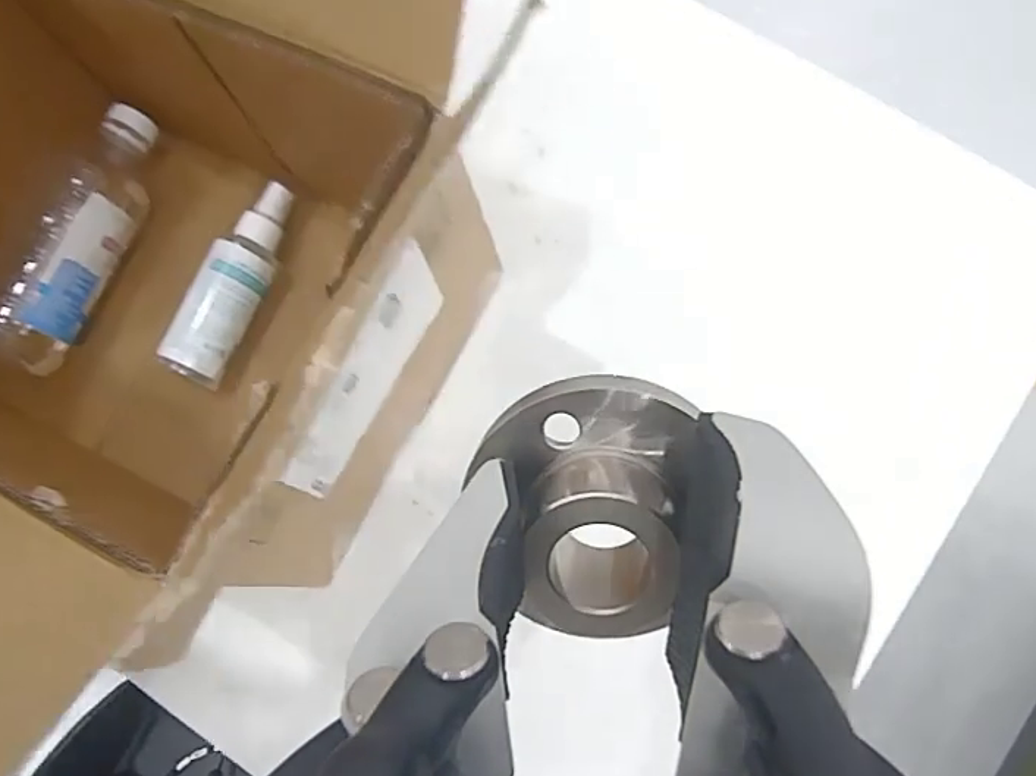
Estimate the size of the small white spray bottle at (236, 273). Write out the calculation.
Real span ≈ 14.0 cm
Opposite edges: (183, 375), (283, 187)
Span in the image = sqrt((283 - 183)^2 + (375 - 187)^2) = 213 px
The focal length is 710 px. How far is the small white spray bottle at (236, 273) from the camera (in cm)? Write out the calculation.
Depth = focal length * real span / span in the image = 710 * 14.0 / 213 = 46.7 cm
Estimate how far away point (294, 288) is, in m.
0.467
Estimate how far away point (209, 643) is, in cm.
44.2
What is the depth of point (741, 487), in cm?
10.6
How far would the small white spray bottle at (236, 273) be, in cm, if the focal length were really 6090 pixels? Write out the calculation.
Depth = focal length * real span / span in the image = 6090 * 14.0 / 213 = 400.3 cm
